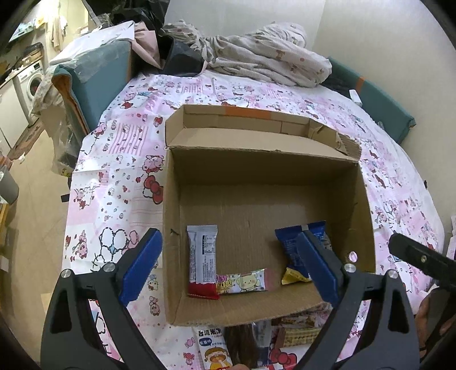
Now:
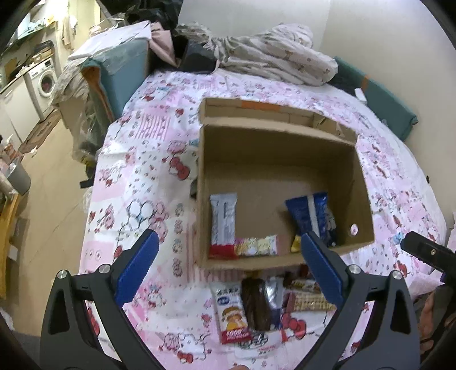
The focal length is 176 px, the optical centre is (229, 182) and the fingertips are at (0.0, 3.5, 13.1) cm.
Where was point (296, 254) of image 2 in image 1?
[288, 288]
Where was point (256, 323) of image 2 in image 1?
[242, 362]
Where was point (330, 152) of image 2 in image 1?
[330, 171]
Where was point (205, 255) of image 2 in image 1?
[183, 294]
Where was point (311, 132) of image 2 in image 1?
[308, 147]
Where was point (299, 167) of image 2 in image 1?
[293, 187]
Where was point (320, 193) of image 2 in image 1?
[317, 223]
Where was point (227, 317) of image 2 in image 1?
[210, 357]
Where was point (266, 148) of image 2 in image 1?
[251, 170]
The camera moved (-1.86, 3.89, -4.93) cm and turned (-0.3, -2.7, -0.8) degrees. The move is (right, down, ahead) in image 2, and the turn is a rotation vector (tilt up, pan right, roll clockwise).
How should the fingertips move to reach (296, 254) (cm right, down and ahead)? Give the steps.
Same point in image 1: (288, 288)
Lens distortion: too large to triangulate
Depth by eye ~ 25.4 cm
Right of the camera ~ 11.0 cm
Down from the camera ~ 11.7 cm
Offset = (right, down, depth) - fingertips = (11.0, 11.7, 25.4) - (0.0, 3.5, 13.1) = (11.0, 8.2, 12.3) cm
Between the fingers? no
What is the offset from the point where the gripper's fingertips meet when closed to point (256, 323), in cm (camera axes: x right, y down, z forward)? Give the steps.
Same point in image 1: (242, 362)
Lens distortion: too large to triangulate
Depth by eye ~ 19.1 cm
Right of the camera ~ 4.0 cm
Down from the camera ~ 20.4 cm
Offset = (right, down, depth) - fingertips = (4.0, 20.4, 19.1) - (0.0, 3.5, 13.1) = (4.0, 16.9, 6.0) cm
Between the fingers? no
